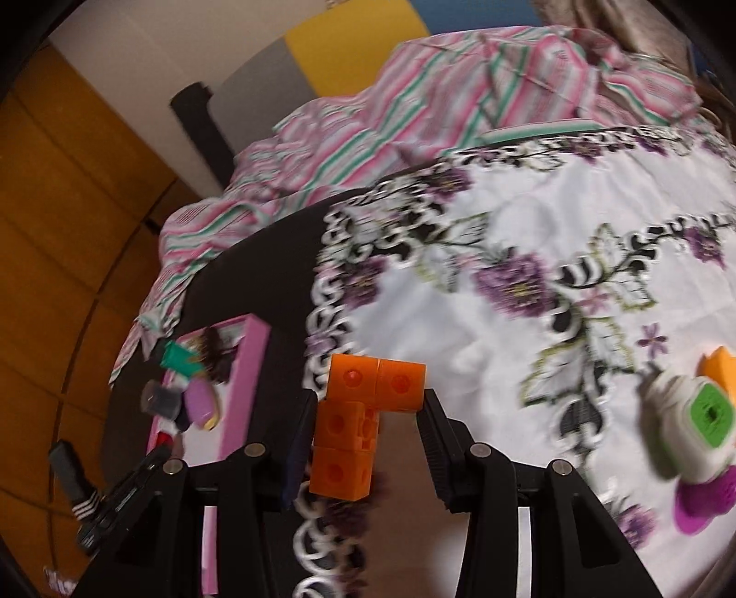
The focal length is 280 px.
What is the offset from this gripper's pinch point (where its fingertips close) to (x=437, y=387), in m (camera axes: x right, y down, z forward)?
(0.047, 0.009, 0.057)

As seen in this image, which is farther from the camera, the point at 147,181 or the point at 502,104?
the point at 147,181

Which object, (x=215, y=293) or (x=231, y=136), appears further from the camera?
(x=231, y=136)

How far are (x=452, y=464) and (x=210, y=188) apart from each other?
5.224 feet

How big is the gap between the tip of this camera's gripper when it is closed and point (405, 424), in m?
0.068

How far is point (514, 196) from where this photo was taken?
237 mm

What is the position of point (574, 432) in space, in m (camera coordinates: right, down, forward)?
(0.127, 0.067, 0.128)

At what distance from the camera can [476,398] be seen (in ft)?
0.557

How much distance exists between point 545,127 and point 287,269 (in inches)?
17.77

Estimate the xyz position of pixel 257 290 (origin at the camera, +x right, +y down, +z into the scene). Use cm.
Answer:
(-14.6, -4.2, 35.8)

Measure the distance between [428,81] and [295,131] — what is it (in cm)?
36.7

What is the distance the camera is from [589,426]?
0.124 meters

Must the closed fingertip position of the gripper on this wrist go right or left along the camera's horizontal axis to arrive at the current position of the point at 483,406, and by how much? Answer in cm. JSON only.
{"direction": "right", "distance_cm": 7.4}

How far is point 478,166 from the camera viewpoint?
278 millimetres

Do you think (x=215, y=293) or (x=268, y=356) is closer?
(x=268, y=356)

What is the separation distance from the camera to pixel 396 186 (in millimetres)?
324

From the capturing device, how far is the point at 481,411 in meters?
0.164

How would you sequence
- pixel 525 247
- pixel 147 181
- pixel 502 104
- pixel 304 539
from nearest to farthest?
pixel 304 539, pixel 525 247, pixel 502 104, pixel 147 181

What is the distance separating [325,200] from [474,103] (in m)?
0.348

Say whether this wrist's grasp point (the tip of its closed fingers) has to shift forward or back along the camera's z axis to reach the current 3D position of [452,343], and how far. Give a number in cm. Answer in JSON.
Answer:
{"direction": "forward", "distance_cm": 6.8}

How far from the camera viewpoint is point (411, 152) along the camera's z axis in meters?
0.463

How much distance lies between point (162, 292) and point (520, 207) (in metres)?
0.702

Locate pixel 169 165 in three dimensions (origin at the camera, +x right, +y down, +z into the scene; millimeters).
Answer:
(-1006, -796, 1022)

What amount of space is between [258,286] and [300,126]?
1.733 ft

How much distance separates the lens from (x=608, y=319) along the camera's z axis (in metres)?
0.148

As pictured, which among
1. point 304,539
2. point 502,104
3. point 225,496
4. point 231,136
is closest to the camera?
point 225,496

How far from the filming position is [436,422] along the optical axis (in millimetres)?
92
